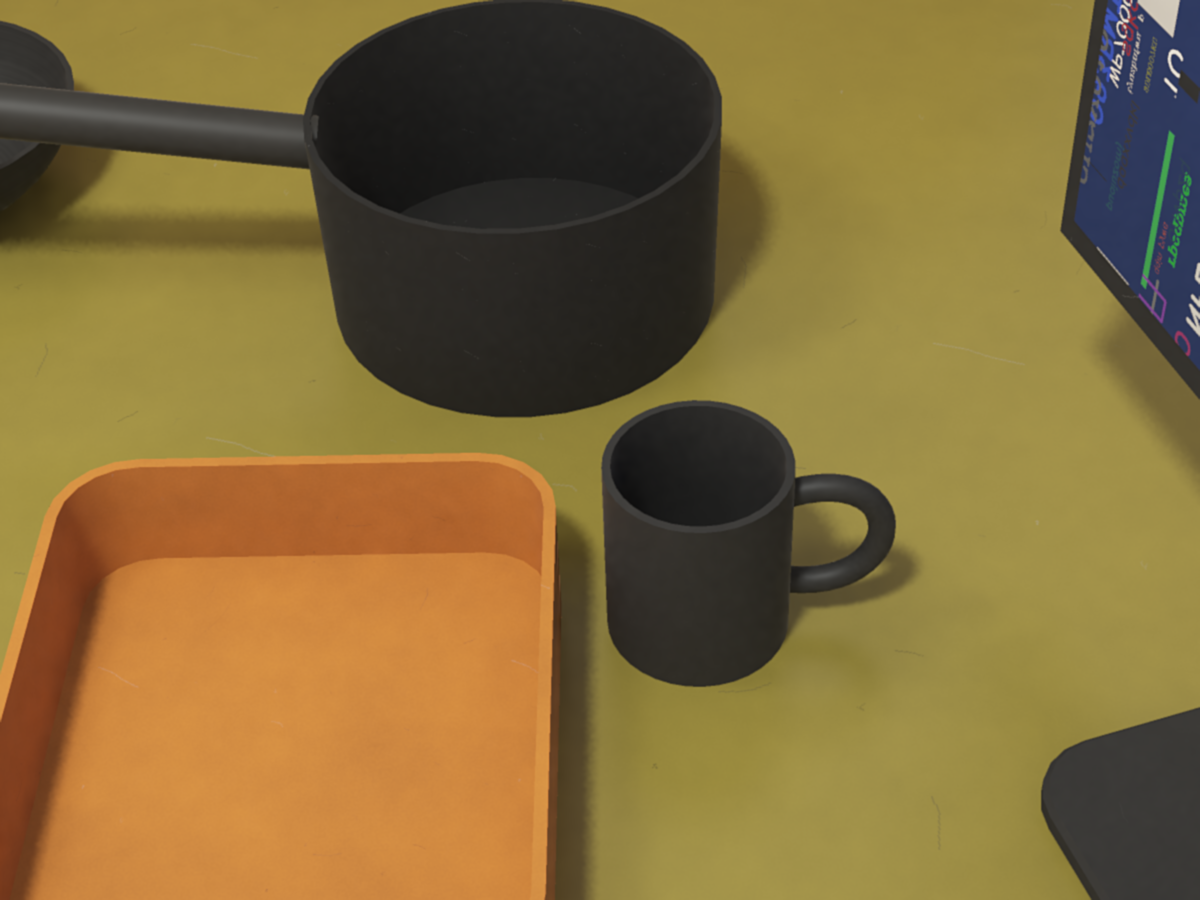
Could you tell me how far apart the pot at (480,159) and the mug at (716,574) really are (m)?
Around 0.321 m.
Which is the more faraway one, the mug at (716,574) or the pot at (480,159)?
The pot.
which is nearer, the surface at (23,822) or the surface at (675,128)
The surface at (23,822).
I'd like the distance from the camera to the surface at (217,209). [m]
Around 0.968 m.
I need the actual distance from the surface at (902,524) to the surface at (300,194), not the on-screen one. [m]
Around 0.339 m.
